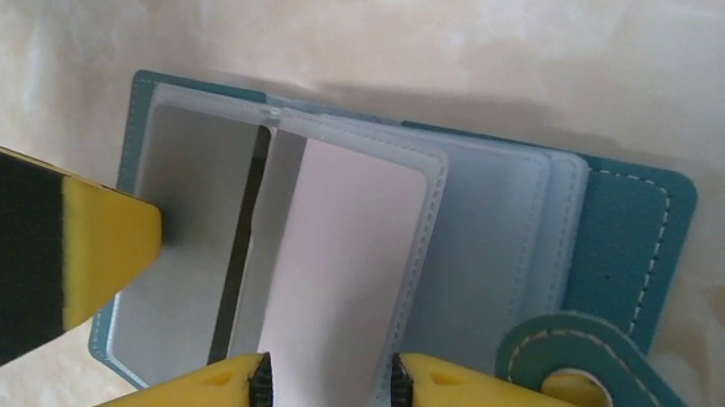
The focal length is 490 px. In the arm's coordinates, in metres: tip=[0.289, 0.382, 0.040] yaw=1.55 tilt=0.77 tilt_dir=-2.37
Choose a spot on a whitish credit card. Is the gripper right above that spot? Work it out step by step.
Whitish credit card: at (342, 276)
Where the gripper would land: (364, 362)
Error right in the picture ≈ -0.006 m
Error up in the picture ≈ 0.018 m
Picture right, in the arm's axes = (cos(yaw), sin(yaw)) = (cos(1.55), sin(1.55)) = (0.021, 1.000)
Picture up, in the arm's axes = (-sin(yaw), cos(yaw)) = (-1.000, 0.021)
Move = error right × picture right + error up × picture up = -0.006 × (0.021, 1.000) + 0.018 × (-1.000, 0.021) = (-0.018, -0.006) m
New position = tip + move = (0.289, 0.382) + (-0.018, -0.006) = (0.271, 0.376) m
Length of the move = √((-0.018)² + (-0.006)²) = 0.019 m
Lined up (within 0.02 m)? 0.019 < 0.02, so yes
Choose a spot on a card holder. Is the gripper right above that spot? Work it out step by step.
Card holder: at (632, 227)
Where the gripper would land: (364, 362)
Error right in the picture ≈ 0.048 m
Error up in the picture ≈ 0.028 m
Picture right, in the arm's axes = (cos(yaw), sin(yaw)) = (cos(1.55), sin(1.55)) = (0.021, 1.000)
Picture up, in the arm's axes = (-sin(yaw), cos(yaw)) = (-1.000, 0.021)
Move = error right × picture right + error up × picture up = 0.048 × (0.021, 1.000) + 0.028 × (-1.000, 0.021) = (-0.027, 0.049) m
New position = tip + move = (0.289, 0.382) + (-0.027, 0.049) = (0.262, 0.431) m
Length of the move = √((-0.027)² + 0.049²) = 0.056 m
Lined up (within 0.02 m)? 0.056 ≥ 0.02, so no
